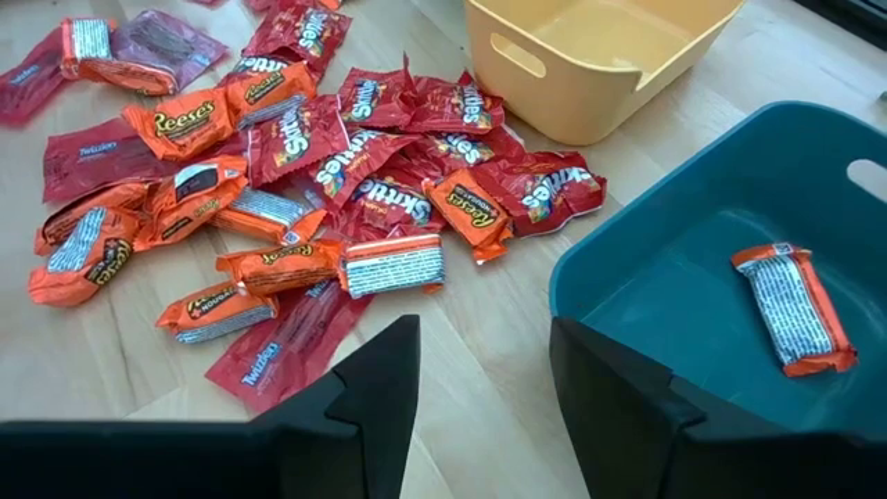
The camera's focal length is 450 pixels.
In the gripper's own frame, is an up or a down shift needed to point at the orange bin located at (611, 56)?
Up

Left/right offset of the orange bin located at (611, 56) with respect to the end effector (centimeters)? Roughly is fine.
Right: 13 centimeters

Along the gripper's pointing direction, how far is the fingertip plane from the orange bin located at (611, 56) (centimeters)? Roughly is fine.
31 centimeters

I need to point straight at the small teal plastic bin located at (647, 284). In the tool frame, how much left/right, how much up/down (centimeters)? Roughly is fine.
Right: 11 centimeters / down: 6 centimeters

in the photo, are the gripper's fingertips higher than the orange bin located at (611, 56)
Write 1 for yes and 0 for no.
0

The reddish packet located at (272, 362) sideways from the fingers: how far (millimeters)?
Left: 103 millimeters

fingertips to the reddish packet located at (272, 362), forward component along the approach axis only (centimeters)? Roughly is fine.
11 centimeters

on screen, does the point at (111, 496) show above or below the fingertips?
Below

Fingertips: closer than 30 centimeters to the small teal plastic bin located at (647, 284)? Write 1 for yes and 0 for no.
1

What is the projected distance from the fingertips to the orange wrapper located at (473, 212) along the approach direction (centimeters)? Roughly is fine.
17 centimeters

